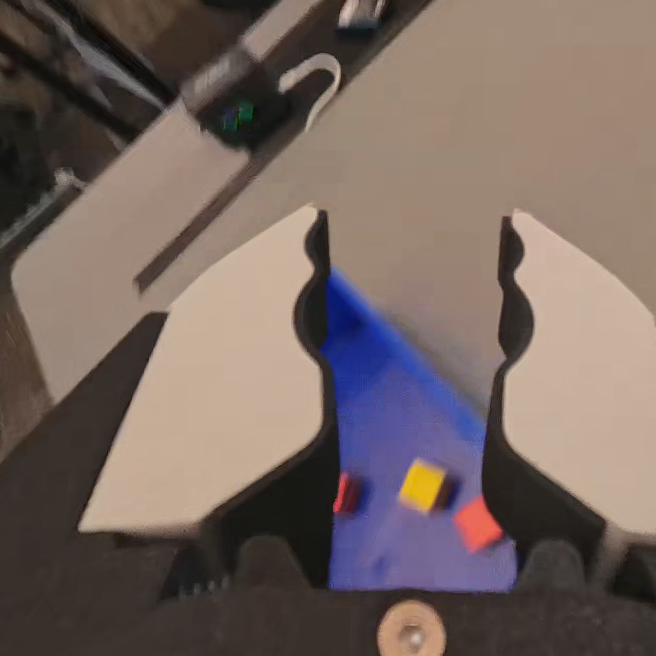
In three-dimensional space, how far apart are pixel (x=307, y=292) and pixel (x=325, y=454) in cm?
The vector from pixel (x=307, y=292) to pixel (x=325, y=454) has a length of 3.2 centimetres.
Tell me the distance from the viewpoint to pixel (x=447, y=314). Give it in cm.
The distance from the camera to pixel (x=447, y=314) comes out to 36.2 centimetres.
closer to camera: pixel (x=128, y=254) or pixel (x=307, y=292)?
Comparing pixel (x=128, y=254) and pixel (x=307, y=292), the smaller distance from the camera belongs to pixel (x=307, y=292).
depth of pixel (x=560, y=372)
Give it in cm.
By my estimate, pixel (x=560, y=372) is 7.9 centimetres from the camera.
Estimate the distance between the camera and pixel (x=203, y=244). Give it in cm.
The camera sees pixel (x=203, y=244) at a depth of 50.4 centimetres.
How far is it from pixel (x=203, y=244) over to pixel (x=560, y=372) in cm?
The actual distance between pixel (x=203, y=244) and pixel (x=560, y=372) is close to 45.4 centimetres.
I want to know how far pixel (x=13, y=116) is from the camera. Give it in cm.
In this image, the depth of pixel (x=13, y=116) is roughly 235.1 centimetres.
